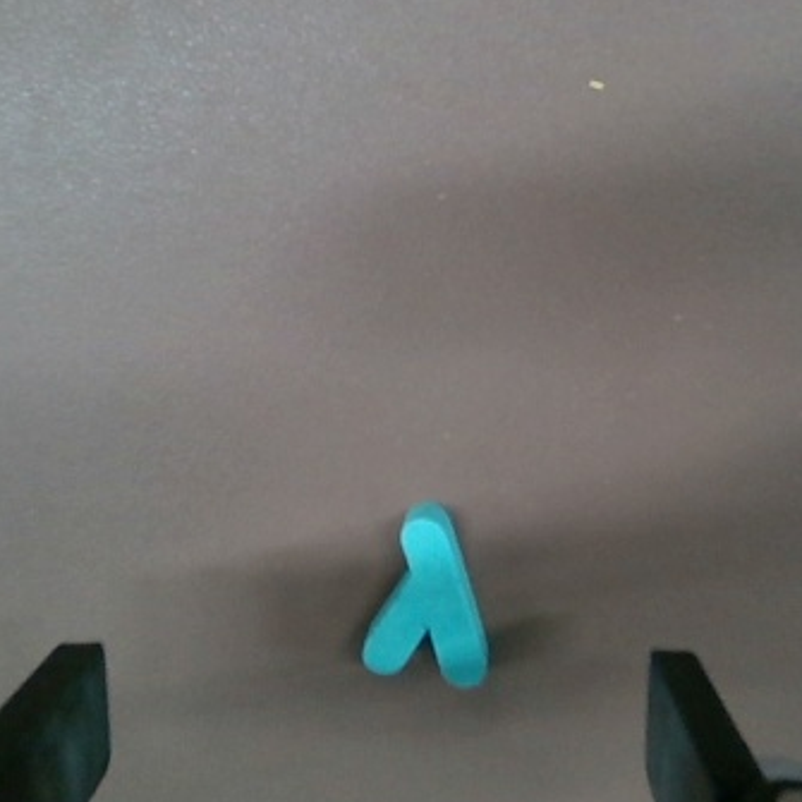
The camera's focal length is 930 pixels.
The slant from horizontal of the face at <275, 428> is 0°.
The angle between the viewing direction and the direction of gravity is 17°.
